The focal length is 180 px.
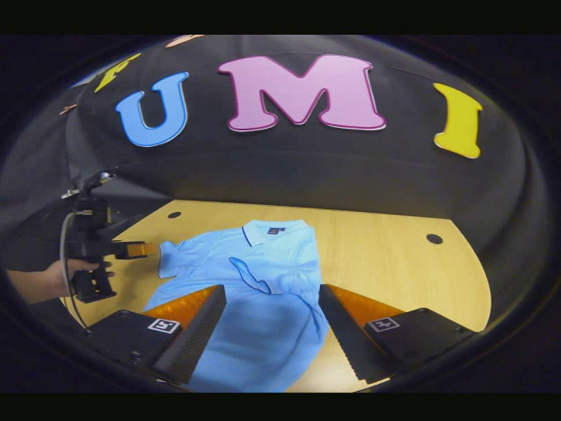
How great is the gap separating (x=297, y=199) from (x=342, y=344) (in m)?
0.52

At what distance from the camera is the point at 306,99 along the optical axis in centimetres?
30.8

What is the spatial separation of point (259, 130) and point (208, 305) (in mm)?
431

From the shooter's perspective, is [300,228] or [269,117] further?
[300,228]

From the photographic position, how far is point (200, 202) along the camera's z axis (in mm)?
689

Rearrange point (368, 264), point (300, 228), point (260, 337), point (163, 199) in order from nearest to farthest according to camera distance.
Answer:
1. point (260, 337)
2. point (368, 264)
3. point (300, 228)
4. point (163, 199)

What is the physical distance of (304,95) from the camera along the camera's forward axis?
0.30 m

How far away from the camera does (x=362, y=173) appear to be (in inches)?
17.05

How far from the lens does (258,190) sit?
1.890 ft

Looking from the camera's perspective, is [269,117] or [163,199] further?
[163,199]

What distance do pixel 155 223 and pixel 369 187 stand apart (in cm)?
76.0

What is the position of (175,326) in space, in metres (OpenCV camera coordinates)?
(-0.055, 0.068, 0.059)

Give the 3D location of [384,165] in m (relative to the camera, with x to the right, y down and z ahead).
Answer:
(0.275, -0.142, 0.388)

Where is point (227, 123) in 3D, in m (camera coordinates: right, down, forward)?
(-0.134, -0.266, 0.393)

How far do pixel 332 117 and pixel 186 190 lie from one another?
0.61 meters

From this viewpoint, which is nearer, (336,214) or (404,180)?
(404,180)

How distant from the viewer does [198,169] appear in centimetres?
54.8

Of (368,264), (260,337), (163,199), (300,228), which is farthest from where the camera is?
(163,199)

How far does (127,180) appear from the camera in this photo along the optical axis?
0.57 meters

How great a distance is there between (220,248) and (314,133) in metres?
0.40

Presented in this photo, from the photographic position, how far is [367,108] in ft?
0.93

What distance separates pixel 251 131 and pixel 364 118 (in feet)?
0.93

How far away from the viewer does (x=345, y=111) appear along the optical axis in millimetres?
311
